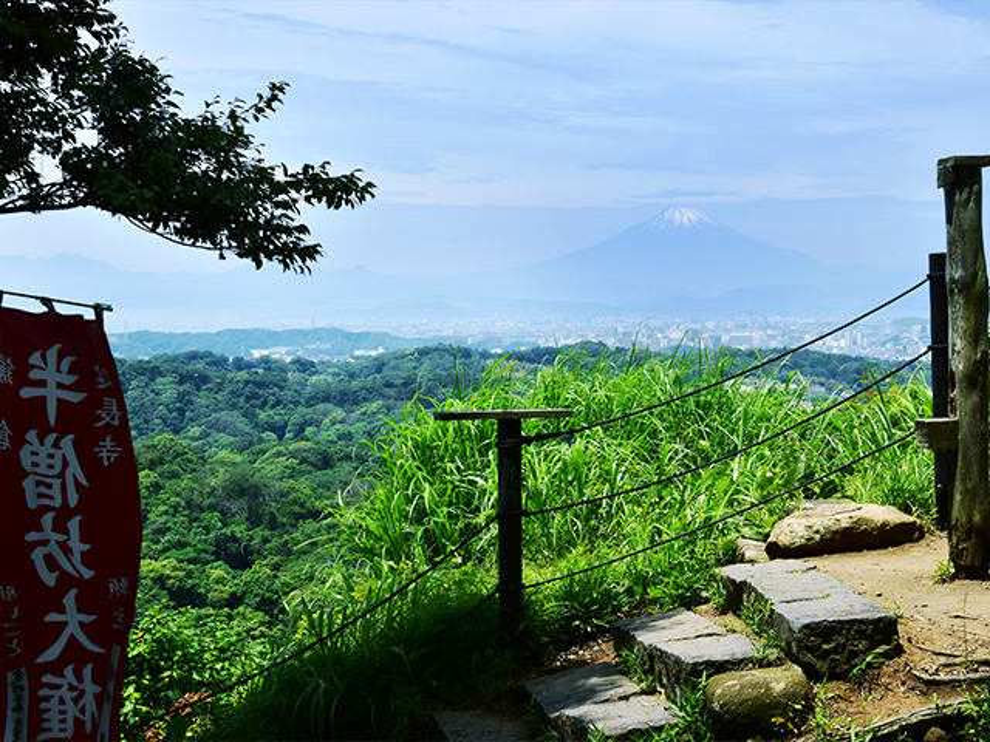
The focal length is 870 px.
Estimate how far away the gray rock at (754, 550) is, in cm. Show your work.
Edge pixels: (735, 557), (769, 557)
Real span ≈ 17.3 cm
Span in the image = 769 - 735 = 34 px
Distance from the camera = focal length × real span / span in the image = 870 × 17.3 / 34 = 442.7 cm
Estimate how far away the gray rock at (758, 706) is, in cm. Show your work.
Edge pixels: (704, 700), (812, 700)
Real span ≈ 38.4 cm
Span in the image = 812 - 704 = 108 px
Distance from the camera = focal length × real span / span in the image = 870 × 38.4 / 108 = 309.3 cm
